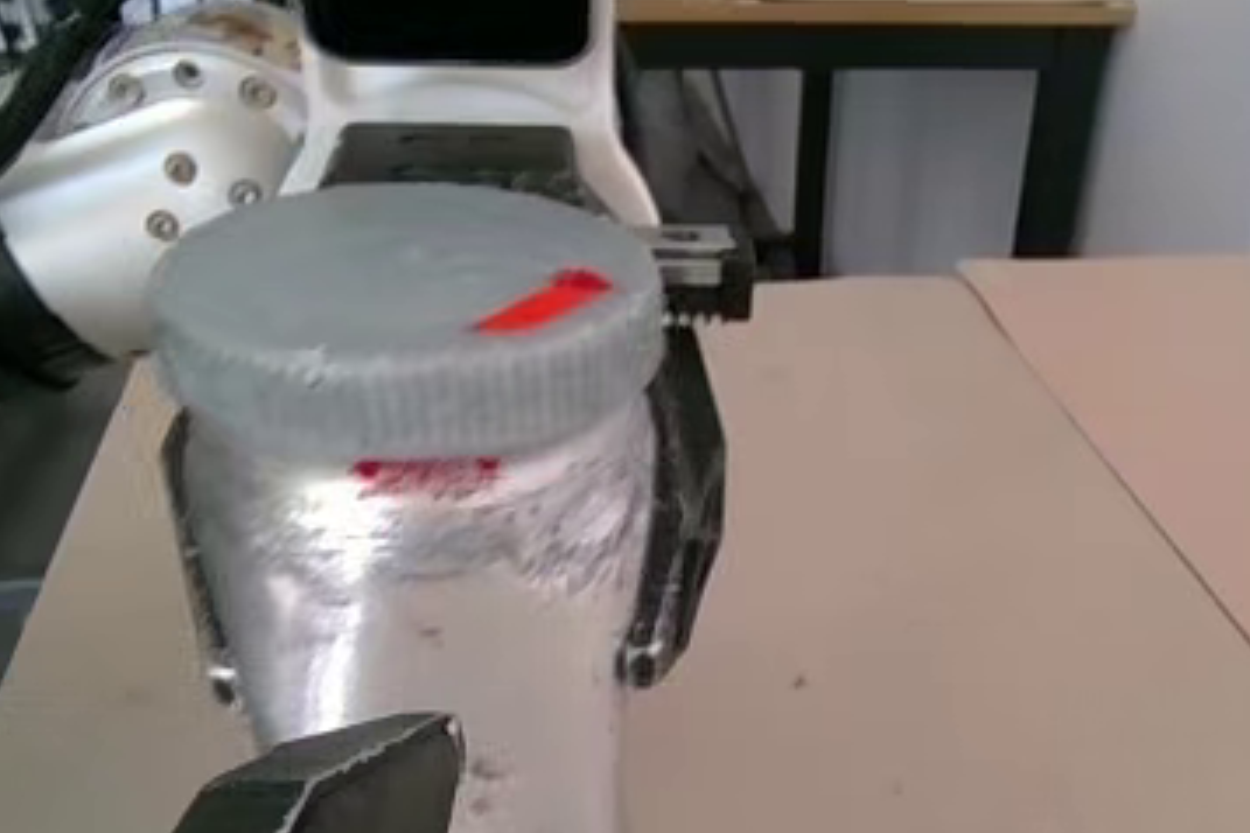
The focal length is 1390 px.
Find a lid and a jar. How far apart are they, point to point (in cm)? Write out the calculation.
Lid: at (348, 323), depth: about 12.7 cm
Jar: at (411, 456), depth: about 12.7 cm
Gap in the image plane: about 1.4 cm
Depth gap = 12.7 - 12.7 = 0.0 cm
Total distance = sqrt(gap in the image plane^2 + depth gap^2) = sqrt(1.4^2 + 0.0^2) = 1.4 cm
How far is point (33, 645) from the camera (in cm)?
41.8
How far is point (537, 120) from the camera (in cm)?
21.0
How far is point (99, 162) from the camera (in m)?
0.248
